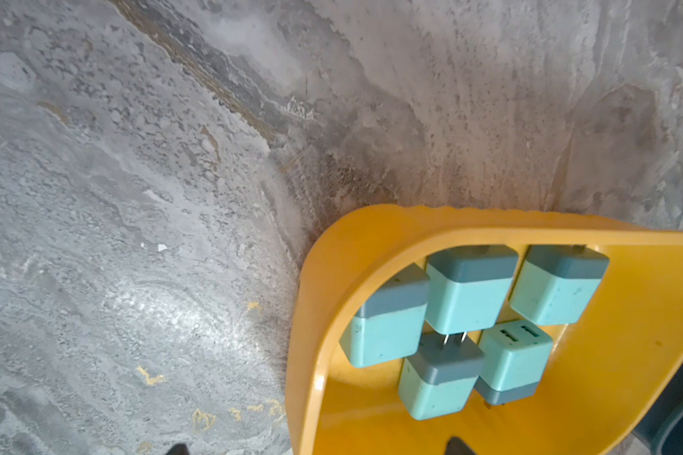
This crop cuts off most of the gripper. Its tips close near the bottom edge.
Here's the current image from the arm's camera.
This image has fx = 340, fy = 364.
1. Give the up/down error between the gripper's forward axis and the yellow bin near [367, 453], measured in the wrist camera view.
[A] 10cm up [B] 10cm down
B
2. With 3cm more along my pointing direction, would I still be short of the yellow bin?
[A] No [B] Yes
B
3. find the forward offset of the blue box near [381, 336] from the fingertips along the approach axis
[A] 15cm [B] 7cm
B
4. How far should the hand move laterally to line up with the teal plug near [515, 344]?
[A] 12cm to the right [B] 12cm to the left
A
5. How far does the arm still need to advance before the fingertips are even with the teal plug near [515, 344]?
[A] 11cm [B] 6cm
A
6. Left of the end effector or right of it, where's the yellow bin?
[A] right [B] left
A
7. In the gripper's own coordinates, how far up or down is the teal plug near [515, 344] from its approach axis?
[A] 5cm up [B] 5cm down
B
